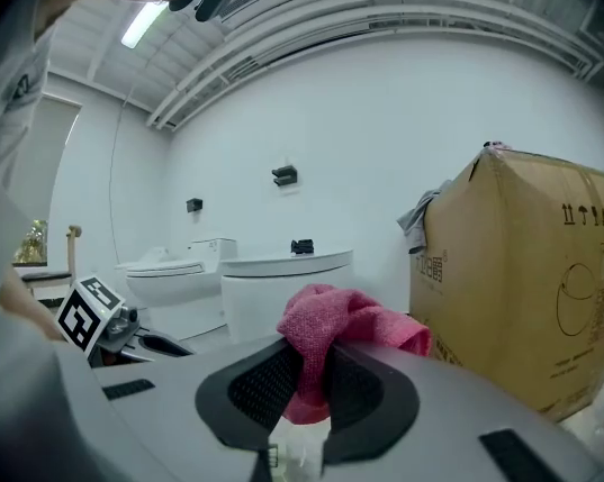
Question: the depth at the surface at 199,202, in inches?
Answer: About 65 inches.

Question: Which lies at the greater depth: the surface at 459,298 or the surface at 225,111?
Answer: The surface at 225,111 is further.

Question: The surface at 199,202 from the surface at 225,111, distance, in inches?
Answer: That's roughly 43 inches.

